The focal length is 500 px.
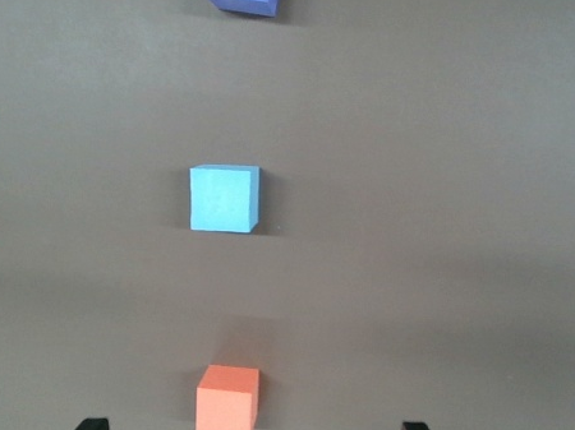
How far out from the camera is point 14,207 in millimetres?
564

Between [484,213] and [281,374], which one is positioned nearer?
[484,213]

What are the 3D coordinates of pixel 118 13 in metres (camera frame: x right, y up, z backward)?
(-0.173, 0.206, -0.522)

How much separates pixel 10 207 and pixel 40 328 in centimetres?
14.8

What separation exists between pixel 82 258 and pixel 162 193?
125 millimetres

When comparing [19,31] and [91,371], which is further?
[91,371]

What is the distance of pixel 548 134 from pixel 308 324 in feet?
1.07

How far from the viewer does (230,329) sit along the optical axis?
22.45 inches

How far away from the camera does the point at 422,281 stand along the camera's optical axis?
1.782 feet

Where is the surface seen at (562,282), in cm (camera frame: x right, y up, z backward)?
(30.2, -7.4, -53.1)

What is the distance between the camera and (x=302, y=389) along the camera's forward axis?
57.6cm

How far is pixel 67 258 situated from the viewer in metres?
0.57

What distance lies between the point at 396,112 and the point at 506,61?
117 mm

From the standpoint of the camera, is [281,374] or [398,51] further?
[281,374]

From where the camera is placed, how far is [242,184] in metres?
0.48

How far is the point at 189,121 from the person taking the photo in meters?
0.54

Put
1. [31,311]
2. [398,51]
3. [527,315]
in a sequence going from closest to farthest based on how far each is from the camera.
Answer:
[398,51]
[527,315]
[31,311]

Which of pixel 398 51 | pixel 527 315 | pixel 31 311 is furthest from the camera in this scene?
pixel 31 311

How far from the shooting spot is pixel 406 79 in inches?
20.12

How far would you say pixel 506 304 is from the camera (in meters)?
0.54

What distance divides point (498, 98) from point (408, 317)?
0.820ft

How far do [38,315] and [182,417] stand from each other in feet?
0.70

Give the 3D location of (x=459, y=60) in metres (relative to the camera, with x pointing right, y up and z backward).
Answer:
(0.172, 0.154, -0.504)
